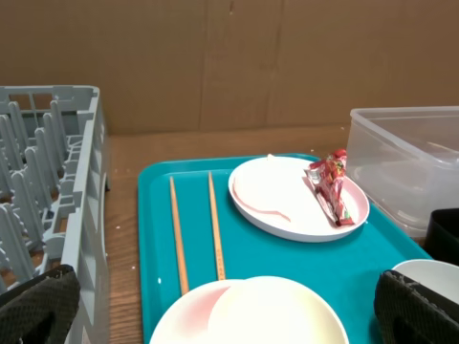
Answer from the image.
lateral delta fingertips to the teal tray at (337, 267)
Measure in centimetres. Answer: From here, 11.6 cm to the right.
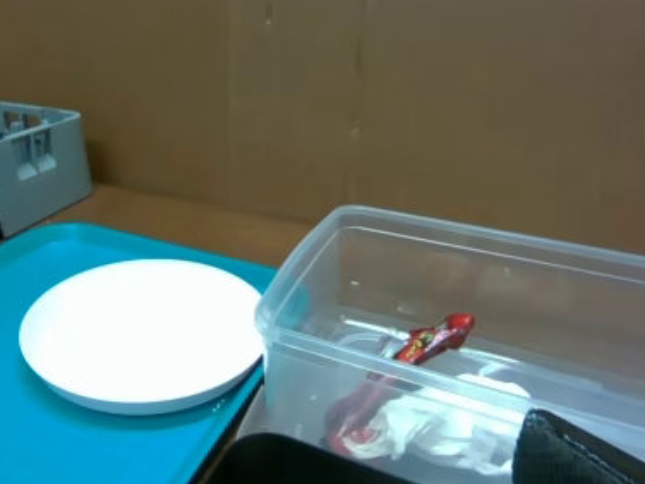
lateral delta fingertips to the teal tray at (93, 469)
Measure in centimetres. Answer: From here, 8.9 cm to the left.
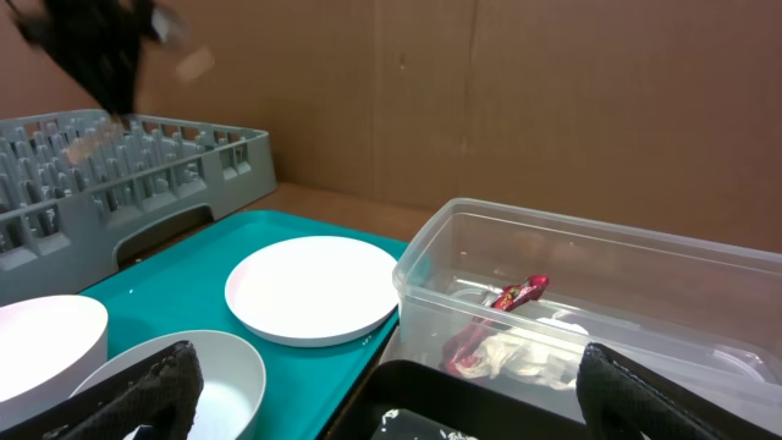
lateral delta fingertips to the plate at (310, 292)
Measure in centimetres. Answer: From here, 8.3 cm to the left.
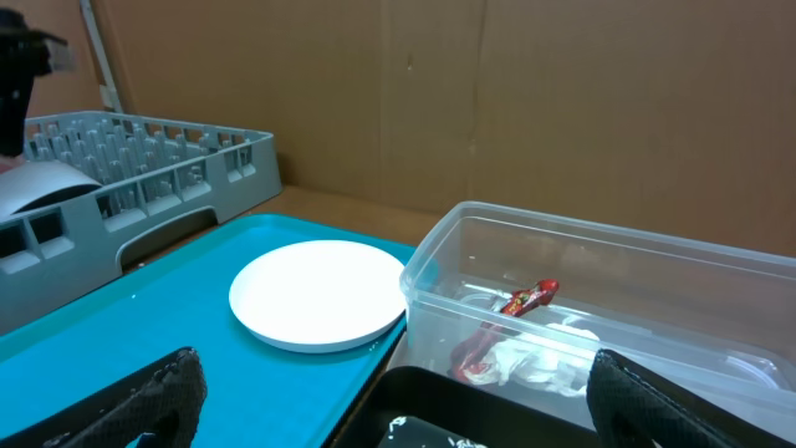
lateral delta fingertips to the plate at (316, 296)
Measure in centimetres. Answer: From here, 8.4 cm to the left.
